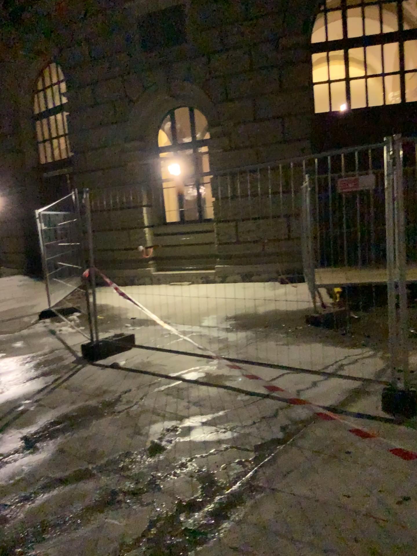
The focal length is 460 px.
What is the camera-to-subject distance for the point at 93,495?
2570mm

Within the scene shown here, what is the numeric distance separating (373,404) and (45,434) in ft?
7.79

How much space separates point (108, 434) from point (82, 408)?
2.01 ft

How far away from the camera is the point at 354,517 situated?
2.23 meters

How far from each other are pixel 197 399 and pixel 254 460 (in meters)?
1.09

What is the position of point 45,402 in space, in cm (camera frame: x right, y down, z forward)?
(-141, 113, 403)

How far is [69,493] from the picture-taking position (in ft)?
8.56

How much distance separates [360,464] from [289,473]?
1.36ft

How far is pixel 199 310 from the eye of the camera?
453 centimetres

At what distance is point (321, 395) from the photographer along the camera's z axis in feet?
11.9

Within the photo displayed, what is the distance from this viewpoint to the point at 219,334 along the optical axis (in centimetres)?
442

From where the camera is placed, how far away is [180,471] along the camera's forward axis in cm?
274

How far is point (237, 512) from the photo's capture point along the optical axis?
234cm

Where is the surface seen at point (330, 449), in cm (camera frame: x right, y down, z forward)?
(75, 109, 284)

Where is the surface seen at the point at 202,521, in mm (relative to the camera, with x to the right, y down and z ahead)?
(-28, 1232, 2287)

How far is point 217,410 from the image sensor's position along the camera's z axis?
141 inches
